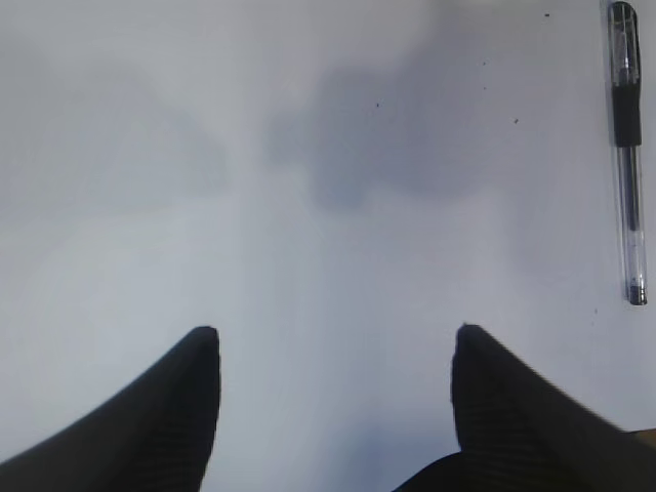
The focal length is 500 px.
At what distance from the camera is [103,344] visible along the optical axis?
23.4 centimetres

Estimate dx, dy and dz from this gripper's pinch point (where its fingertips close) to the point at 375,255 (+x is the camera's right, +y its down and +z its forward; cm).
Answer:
(2.1, -1.9, 12.6)

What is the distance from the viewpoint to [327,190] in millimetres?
239

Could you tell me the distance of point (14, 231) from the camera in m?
0.222

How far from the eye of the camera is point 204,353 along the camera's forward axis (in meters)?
0.105

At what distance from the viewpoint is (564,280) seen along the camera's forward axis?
0.263m

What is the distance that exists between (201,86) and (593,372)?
249 millimetres

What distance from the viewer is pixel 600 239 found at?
0.864ft

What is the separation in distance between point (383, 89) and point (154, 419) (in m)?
0.190

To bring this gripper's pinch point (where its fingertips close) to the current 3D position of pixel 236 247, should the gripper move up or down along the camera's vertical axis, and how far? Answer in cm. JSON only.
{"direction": "up", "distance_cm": 2.3}

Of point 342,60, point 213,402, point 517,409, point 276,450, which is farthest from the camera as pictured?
point 276,450

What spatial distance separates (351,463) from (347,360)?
0.180 feet

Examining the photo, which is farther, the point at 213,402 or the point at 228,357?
the point at 228,357

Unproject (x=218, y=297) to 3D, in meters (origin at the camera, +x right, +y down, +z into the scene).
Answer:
(-0.052, 0.032, 0.238)

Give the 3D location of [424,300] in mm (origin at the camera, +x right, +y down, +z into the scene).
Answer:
(49, 36, 253)

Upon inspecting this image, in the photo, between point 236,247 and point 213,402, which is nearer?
point 213,402

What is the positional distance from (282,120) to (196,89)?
0.040m

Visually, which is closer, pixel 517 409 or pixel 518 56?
pixel 517 409

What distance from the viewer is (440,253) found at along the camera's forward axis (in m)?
0.251

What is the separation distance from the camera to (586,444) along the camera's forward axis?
0.236 feet

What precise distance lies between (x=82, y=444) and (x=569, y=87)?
0.255m

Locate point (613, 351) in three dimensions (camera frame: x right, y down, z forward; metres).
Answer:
(0.154, 0.066, 0.274)

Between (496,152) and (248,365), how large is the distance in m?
0.160

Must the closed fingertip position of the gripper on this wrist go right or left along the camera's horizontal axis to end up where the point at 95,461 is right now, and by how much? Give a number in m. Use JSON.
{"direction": "left", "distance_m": 0.033}

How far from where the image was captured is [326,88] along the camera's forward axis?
0.232m

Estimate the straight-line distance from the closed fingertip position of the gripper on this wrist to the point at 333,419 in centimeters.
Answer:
14.8

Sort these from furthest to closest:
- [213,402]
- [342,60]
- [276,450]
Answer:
1. [276,450]
2. [342,60]
3. [213,402]
